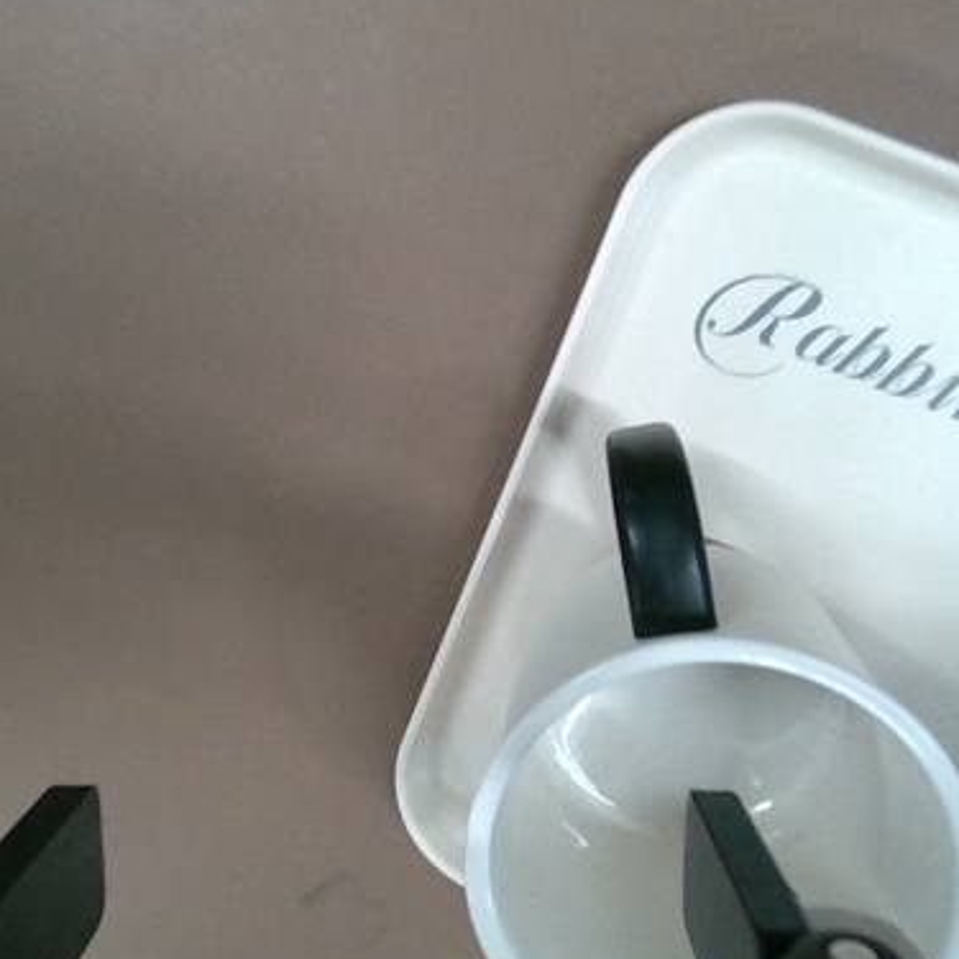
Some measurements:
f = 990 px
Query: Right or left: which direction should I push the tray at [955, 395] to close its gap with the photo's centre line?
Result: Left.
Query: Holding the gripper still, which way must the handle be shifted, left or right as the camera sees it, to end up at the gripper?
Result: Left.
Query: If a detector's box for the handle landed squarely on the cup, is the box displaced to the right or left of where it belongs?
Result: Right.
Query: Swiping the cup toward the gripper: right or left, from the camera's view?
Result: Left.
Query: If the picture loses rows of pixels from its bottom, does the cup outlast the handle?
Result: No.
Query: After turning the picture upside down, would the handle end up nearer the top edge than the cup?
Result: No.
